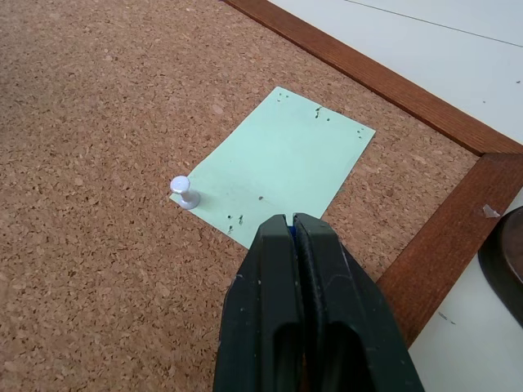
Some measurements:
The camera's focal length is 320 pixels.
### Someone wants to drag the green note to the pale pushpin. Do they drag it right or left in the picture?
left

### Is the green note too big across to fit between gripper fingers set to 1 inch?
Yes

